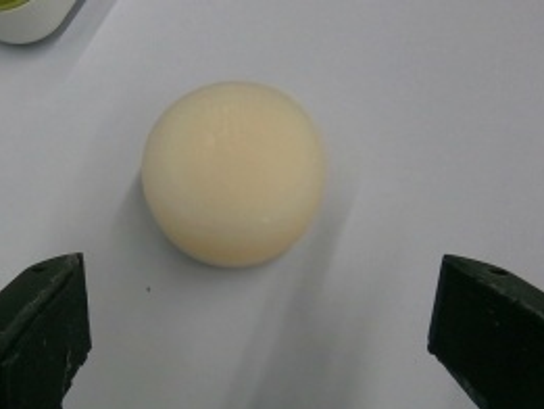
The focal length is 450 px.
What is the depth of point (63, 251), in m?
0.18
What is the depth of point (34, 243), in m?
0.19
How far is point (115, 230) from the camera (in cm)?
18.5
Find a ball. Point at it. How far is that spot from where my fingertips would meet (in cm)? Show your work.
Where the fingertips would meet: pixel (262, 276), depth ≈ 11.2 cm
Ball: pixel (234, 174), depth ≈ 14.8 cm
Forward = object depth − fingertip depth = 14.8 − 11.2 = 3.6 cm
Right of the fingertips ≈ -0.6 cm
Down from the fingertips ≈ -3.1 cm
Distance = √(forward² + right² + down²) = √(3.6² + (-0.6)² + (-3.1)²) = 4.8 cm
